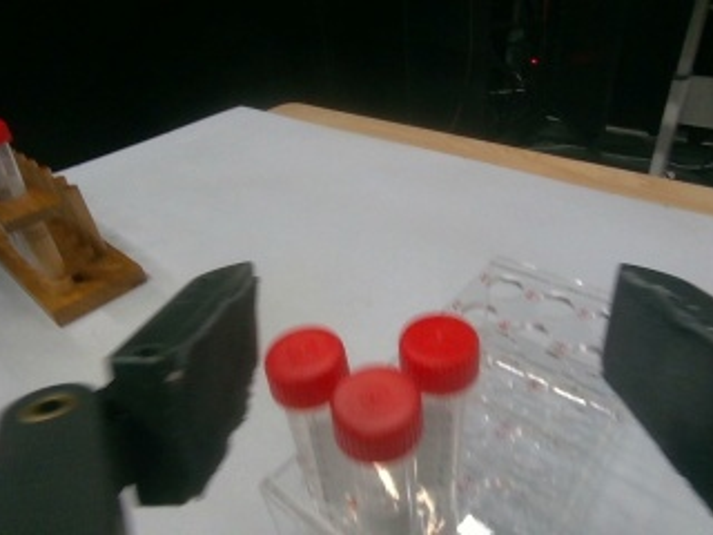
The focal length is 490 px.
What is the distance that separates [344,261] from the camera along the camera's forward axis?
0.380 metres

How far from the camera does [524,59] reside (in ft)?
6.500

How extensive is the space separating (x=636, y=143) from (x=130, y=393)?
2288mm

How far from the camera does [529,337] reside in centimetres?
19.9

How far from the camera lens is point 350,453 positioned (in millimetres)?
109

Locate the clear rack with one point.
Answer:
(547, 368)

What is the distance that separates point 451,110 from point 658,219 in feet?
4.481

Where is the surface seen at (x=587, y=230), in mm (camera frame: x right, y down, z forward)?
(187, -30, 381)

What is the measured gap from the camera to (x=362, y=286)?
0.353m

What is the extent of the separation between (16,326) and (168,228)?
14.3 centimetres

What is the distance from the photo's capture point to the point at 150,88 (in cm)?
123.7

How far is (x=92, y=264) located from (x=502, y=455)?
0.348 m

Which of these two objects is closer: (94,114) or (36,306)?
(36,306)

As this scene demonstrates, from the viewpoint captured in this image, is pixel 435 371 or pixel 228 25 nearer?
pixel 435 371

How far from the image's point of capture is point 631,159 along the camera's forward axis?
1.833 meters

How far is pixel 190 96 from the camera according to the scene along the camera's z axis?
1.331m

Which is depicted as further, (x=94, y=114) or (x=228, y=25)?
(x=228, y=25)

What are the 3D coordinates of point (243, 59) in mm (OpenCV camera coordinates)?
(-327, -610, 1431)
